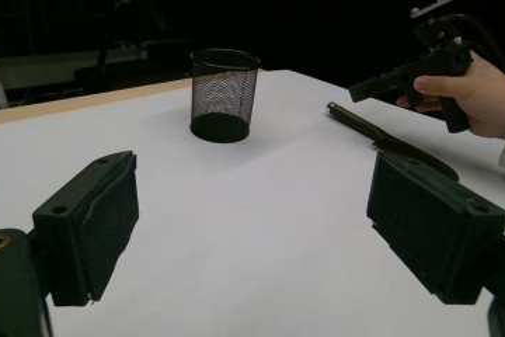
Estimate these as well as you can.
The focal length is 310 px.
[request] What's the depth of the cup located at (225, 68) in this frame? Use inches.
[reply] 13.4 in
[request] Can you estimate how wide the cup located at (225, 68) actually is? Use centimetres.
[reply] 7.5 cm
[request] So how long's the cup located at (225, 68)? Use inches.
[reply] 5.0 in
